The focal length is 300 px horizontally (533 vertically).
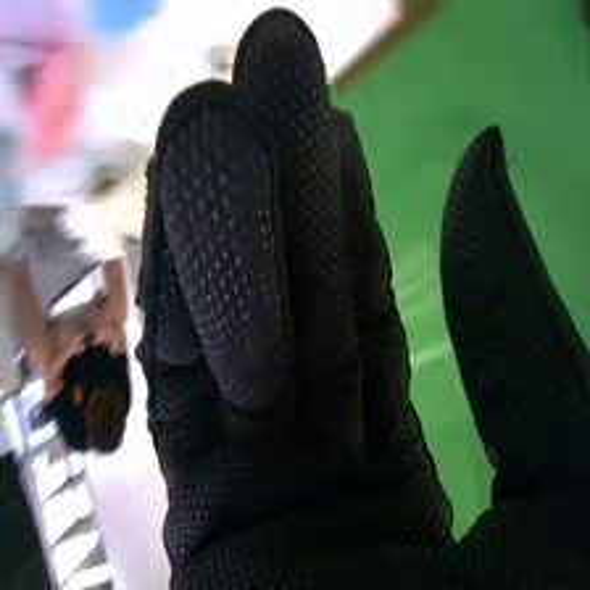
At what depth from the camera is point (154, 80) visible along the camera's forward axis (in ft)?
0.684

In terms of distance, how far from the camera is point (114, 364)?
6.371 feet

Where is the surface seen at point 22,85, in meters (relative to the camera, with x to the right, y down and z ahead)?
(-0.151, -0.064, 0.162)

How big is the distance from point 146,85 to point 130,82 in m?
0.011

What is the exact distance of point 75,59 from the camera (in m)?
0.165

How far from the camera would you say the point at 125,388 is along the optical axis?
1.968 meters

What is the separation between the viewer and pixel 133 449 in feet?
9.650

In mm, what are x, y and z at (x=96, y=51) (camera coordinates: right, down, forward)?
(-116, -78, 170)

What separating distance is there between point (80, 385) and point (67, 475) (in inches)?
116.82

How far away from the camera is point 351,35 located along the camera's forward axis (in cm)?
28.5

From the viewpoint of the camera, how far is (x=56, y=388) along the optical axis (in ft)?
5.923

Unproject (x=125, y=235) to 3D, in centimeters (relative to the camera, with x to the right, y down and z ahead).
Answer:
(-14.9, -2.8, 25.5)

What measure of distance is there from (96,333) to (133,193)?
2.043 m

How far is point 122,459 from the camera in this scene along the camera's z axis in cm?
298.3

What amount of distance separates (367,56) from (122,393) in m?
2.094

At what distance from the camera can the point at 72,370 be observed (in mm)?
1825

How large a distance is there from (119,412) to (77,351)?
32.9 centimetres
